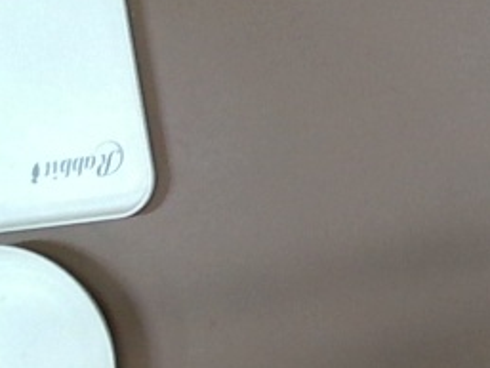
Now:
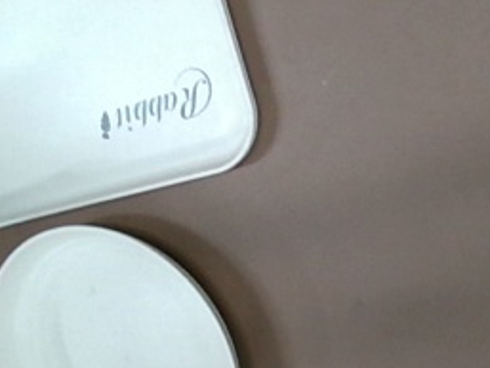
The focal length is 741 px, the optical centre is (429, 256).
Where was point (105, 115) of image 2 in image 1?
[36, 166]
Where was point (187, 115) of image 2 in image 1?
[102, 173]
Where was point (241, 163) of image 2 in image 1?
[138, 212]
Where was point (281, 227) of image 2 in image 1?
[162, 263]
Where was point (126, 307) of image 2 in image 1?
[29, 314]
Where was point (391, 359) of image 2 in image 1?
[234, 367]
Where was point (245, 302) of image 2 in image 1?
[126, 316]
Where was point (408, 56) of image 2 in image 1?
[267, 153]
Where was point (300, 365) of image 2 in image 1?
[164, 367]
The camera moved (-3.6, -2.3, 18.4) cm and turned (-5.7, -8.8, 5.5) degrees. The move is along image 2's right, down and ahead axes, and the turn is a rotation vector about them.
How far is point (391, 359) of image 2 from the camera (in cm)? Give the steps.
Match in image 1: (234, 367)
Lens distortion: small
Corrected for the turn = (234, 367) rotated by (5.7, 8.8, -5.5) degrees = (361, 303)
Parallax in y = 303 - 359 = -56 px
Pixels from centre = 303 - 256 = 47 px
Depth = (focal length · move down - pixels from centre · move ahead) / parallax = (741 · (-2.3) - 47 · 18.4) / (-56) = (-1704.3 - 864.8) / (-56) = -2569.1 / (-56) = 45.9 cm
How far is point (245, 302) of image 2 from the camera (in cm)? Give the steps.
Match in image 1: (126, 316)
Lens distortion: small
Corrected for the turn = (126, 316) rotated by (5.7, 8.8, -5.5) degrees = (256, 263)
Parallax in y = 263 - 302 = -39 px
Pixels from centre = 263 - 256 = 7 px
Depth = (focal length · move down - pixels from centre · move ahead) / parallax = (741 · (-2.3) - 7 · 18.4) / (-39) = (-1704.3 - 128.8) / (-39) = -1833.1 / (-39) = 47.0 cm
